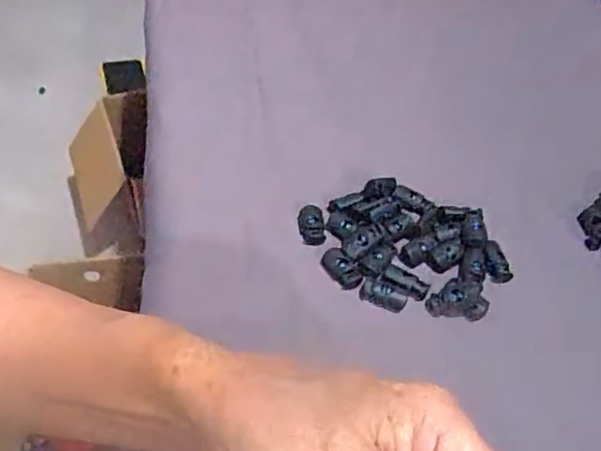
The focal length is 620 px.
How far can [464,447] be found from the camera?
0.196 metres

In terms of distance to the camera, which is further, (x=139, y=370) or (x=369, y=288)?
(x=369, y=288)

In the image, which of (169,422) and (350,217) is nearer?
(169,422)

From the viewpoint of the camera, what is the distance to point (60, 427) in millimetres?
254

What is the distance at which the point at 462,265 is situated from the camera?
38.2cm

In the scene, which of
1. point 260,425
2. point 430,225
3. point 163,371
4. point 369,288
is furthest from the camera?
point 430,225

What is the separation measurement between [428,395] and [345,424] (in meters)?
0.031

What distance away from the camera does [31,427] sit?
26.1 centimetres

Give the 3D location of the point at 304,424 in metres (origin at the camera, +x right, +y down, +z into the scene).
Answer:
(0.001, 0.062, 0.193)

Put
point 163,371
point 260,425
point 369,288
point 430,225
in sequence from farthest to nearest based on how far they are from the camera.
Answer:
point 430,225
point 369,288
point 163,371
point 260,425

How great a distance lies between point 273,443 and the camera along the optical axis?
0.190 metres

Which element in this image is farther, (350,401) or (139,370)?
(139,370)

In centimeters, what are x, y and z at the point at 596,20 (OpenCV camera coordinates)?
(34.1, -23.7, 70.9)

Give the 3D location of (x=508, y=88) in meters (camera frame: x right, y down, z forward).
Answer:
(0.310, -0.203, 0.917)

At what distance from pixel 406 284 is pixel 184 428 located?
188 millimetres

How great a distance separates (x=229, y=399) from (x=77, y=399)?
7.7 cm

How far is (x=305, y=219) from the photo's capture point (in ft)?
1.320

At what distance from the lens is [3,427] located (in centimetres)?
26.7

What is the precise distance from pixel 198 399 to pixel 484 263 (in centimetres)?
23.0

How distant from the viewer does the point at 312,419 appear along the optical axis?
7.63 inches

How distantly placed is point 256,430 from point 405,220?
240 millimetres

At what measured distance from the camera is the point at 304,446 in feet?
0.620

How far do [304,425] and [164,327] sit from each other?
7.2 cm
